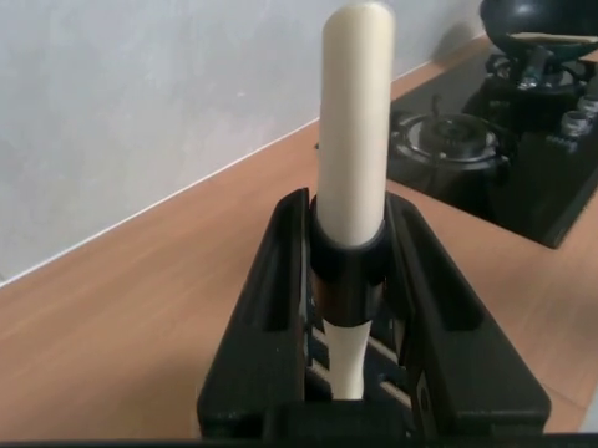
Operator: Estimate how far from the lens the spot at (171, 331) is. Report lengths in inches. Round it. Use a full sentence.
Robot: The camera is separated from the spot at (171, 331) by 18 in.
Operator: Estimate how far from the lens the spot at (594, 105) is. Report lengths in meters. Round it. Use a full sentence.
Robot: The camera sees the spot at (594, 105) at a depth of 0.69 m.
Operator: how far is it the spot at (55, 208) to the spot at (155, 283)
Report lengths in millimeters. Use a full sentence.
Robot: The distance from the spot at (55, 208) to the spot at (155, 283) is 187 mm.
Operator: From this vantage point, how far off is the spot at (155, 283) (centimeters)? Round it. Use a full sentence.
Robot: In camera coordinates, the spot at (155, 283) has a depth of 50 cm.
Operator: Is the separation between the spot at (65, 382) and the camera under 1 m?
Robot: yes
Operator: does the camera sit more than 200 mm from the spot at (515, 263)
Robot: yes
